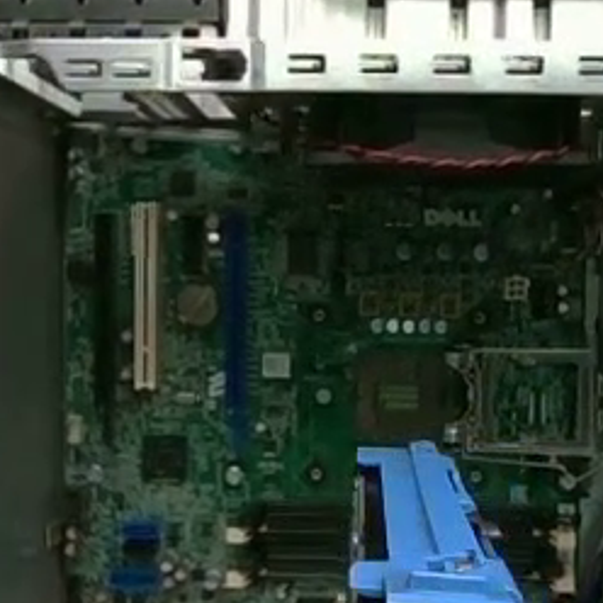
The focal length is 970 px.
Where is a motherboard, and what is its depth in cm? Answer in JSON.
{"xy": [278, 314], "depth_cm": 45.1}
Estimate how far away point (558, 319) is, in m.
0.448
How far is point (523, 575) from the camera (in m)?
0.450
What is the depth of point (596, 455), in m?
0.443
